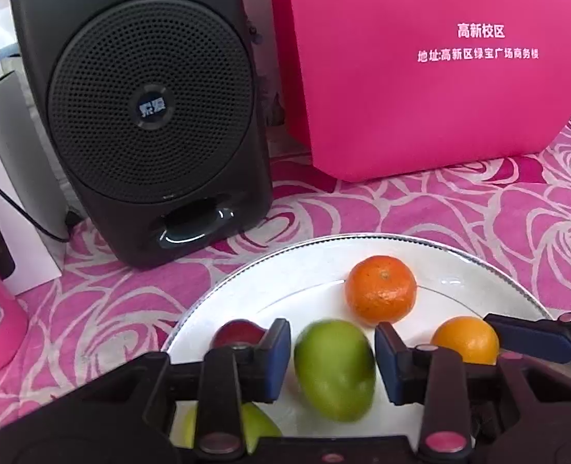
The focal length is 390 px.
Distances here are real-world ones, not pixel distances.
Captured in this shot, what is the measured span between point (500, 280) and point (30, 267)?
311mm

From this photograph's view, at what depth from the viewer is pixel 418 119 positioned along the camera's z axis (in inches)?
10.09

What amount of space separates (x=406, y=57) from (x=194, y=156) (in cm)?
15.1

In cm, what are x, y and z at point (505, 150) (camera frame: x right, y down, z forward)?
(19.4, -7.4, 29.5)

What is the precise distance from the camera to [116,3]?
150mm

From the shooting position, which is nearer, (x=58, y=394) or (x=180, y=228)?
(x=58, y=394)

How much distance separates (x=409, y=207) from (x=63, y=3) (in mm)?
251

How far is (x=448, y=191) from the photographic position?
0.887 feet

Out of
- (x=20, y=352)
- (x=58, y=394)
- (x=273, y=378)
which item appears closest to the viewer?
(x=273, y=378)

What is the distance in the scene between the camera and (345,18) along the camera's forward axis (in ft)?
0.66

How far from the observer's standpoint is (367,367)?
5.30 inches

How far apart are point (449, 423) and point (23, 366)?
24.3 cm

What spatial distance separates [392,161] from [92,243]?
238mm

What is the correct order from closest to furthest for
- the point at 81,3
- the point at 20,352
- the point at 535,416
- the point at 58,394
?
1. the point at 535,416
2. the point at 81,3
3. the point at 58,394
4. the point at 20,352

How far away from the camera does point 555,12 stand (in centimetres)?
23.3

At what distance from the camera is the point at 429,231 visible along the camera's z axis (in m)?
0.24

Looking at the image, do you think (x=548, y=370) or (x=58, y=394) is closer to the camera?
(x=548, y=370)

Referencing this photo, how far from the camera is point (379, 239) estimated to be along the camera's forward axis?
211 millimetres

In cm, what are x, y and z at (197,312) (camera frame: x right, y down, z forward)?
(-4.5, 4.0, 18.8)

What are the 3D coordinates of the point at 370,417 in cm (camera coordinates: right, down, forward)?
(3.8, 8.6, 16.0)

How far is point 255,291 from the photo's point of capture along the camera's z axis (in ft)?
0.67

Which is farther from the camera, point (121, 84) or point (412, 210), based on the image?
point (412, 210)

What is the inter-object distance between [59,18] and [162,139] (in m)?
0.09
